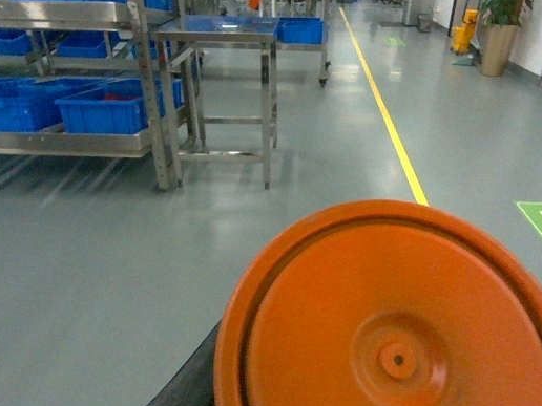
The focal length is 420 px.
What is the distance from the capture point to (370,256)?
0.07 metres

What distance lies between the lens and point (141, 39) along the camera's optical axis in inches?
72.51

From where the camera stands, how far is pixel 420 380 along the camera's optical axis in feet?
0.22

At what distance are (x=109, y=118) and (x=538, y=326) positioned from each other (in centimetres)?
208.7

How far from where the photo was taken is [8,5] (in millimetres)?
1704

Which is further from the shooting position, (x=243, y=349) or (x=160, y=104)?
(x=160, y=104)

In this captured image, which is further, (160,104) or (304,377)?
(160,104)

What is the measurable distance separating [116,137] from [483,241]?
2063 mm

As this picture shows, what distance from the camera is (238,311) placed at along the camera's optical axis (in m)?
0.07

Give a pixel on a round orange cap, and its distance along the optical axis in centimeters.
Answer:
(394,346), 6.8 centimeters

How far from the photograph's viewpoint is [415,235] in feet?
0.22

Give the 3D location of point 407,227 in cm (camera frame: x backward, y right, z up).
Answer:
(-6.8, 2.2, -0.4)

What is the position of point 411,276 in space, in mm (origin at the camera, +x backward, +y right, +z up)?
(-68, 23, -12)

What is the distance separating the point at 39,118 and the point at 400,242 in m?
2.33

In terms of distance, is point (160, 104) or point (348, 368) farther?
point (160, 104)

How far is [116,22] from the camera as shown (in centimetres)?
171.5

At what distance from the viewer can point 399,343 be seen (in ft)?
0.22

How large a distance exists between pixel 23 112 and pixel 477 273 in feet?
7.61
